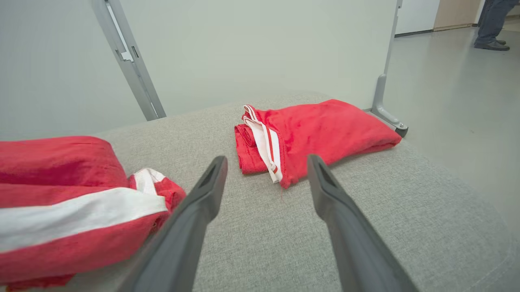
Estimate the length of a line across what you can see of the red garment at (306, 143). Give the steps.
Physical size ≈ 23.1 cm
Endpoints: (236, 148), (401, 137)
Apparent size = √((401 − 236)² + (148 − 137)²) = 165 px
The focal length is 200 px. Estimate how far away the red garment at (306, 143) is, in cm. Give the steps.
Distance from the camera = focal length × physical size / apparent size = 200 × 23.1 / 165 = 28.0 cm
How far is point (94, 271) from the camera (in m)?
0.183
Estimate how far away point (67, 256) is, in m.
0.142
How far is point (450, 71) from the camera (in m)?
1.662
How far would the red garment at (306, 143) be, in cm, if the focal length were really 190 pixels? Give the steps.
Distance from the camera = focal length × physical size / apparent size = 190 × 23.1 / 165 = 26.6 cm
